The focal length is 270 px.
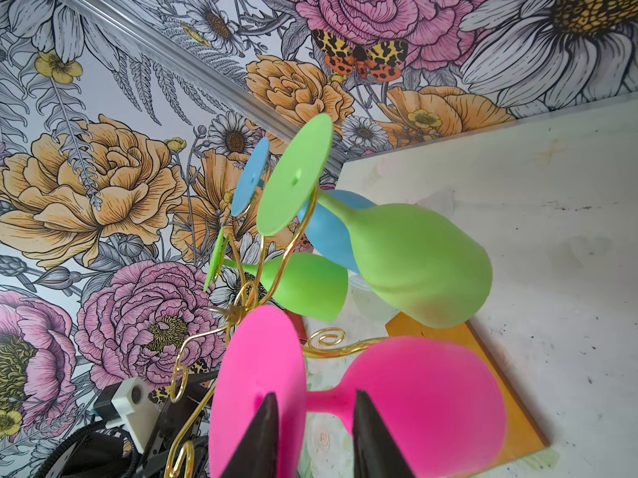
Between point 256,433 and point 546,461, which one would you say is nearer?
point 256,433

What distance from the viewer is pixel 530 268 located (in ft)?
1.110

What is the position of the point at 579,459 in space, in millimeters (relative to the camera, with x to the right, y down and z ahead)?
(251, 198, 253)

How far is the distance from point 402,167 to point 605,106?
0.304 metres

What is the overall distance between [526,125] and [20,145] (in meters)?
0.900

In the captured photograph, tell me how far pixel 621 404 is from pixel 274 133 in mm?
771

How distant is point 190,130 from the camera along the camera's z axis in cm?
66.4

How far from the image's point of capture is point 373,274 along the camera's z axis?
0.633 feet

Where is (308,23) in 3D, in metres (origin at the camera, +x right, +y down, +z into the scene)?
(-0.016, -0.310, 0.427)

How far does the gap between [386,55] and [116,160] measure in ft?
1.944

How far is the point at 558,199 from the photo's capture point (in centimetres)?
33.9

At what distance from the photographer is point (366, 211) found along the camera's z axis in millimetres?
189

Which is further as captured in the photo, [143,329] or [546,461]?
[143,329]

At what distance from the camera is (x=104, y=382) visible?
0.619 meters

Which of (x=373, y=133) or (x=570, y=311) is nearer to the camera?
(x=570, y=311)

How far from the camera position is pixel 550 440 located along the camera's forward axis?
0.894 ft

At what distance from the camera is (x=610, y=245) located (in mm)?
287
